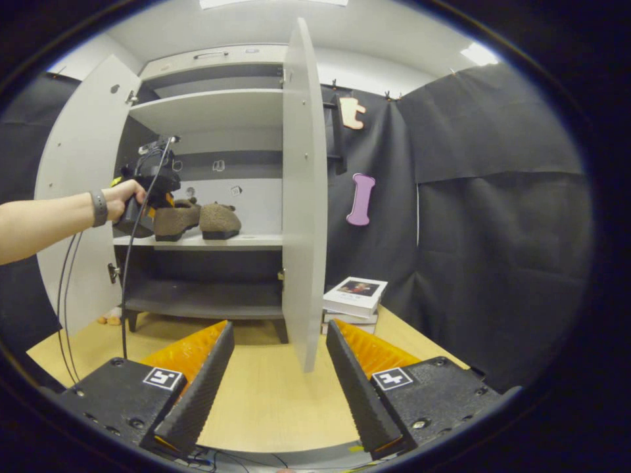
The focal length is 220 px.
<question>Let me know the depth of point [421, 305].</question>
<answer>Looks like 106.9 cm.</answer>
<question>I need the actual distance from point [421, 305] to point [389, 279], not the on-screen one.</question>
<answer>Looks like 28.5 cm.</answer>
<question>How much distance separates the camera from point [455, 213]?</question>
<answer>Maybe 87.1 cm.</answer>
<question>Based on this photo, what's the distance between point [142, 111] and point [265, 368]?</question>
<answer>Just about 86.1 cm.</answer>
<question>Roughly how far is point [455, 213] from point [202, 266] in the actual scene?</question>
<answer>~115.4 cm</answer>
<question>Which is further into the scene, point [389, 279] or point [202, 266]?</question>
<answer>That would be point [389, 279].</answer>
<question>Point [367, 200] closer than point [142, 111]? Write 1 for yes and 0 for no.</question>
<answer>0</answer>
